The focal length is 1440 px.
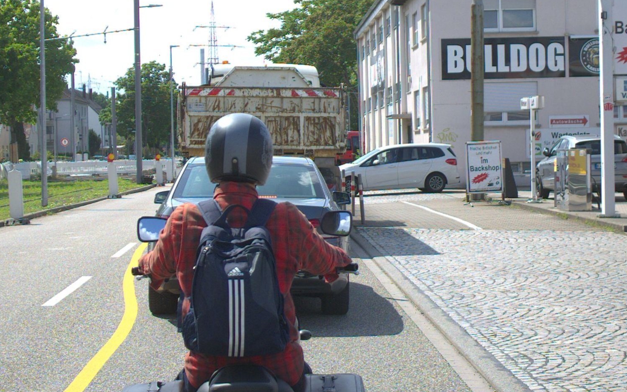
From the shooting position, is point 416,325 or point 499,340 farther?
point 416,325

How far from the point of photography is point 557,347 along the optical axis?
10859 mm

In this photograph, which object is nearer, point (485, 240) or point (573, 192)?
point (485, 240)

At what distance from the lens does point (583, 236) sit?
22580 millimetres

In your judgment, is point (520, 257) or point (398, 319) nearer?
point (398, 319)

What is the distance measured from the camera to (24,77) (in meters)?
74.2

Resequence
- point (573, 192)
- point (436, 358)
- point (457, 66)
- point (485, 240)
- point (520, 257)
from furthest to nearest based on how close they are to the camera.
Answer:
point (457, 66), point (573, 192), point (485, 240), point (520, 257), point (436, 358)

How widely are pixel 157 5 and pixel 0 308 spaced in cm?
5672

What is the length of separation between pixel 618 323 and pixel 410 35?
51668mm

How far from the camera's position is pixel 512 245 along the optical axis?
21.5m

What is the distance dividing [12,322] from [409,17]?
157 ft

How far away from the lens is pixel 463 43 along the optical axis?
49.6m

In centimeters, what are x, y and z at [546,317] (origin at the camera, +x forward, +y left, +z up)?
(1278, -205, -106)

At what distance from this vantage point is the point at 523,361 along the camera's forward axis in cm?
1019

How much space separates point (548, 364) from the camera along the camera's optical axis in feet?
32.9

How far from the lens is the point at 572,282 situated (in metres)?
15.7

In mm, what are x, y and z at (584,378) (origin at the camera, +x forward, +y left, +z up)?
(9654, -1807, -1210)

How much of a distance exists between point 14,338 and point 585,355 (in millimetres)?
4596

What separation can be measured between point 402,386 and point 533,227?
52.0 ft

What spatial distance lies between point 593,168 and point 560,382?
75.0 ft

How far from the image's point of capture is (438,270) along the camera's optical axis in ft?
58.3

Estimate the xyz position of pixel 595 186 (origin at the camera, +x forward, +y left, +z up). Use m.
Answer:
(28.41, -5.54, 0.18)

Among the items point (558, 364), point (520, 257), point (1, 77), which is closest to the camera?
point (558, 364)
